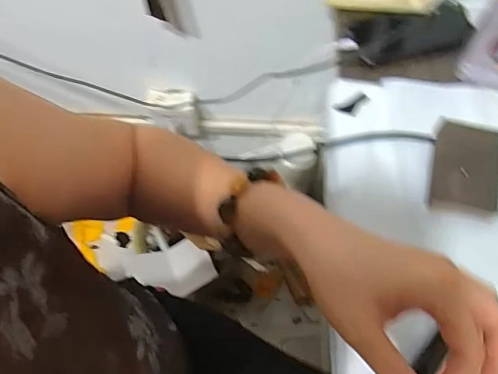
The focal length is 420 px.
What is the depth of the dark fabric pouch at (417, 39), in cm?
56.4
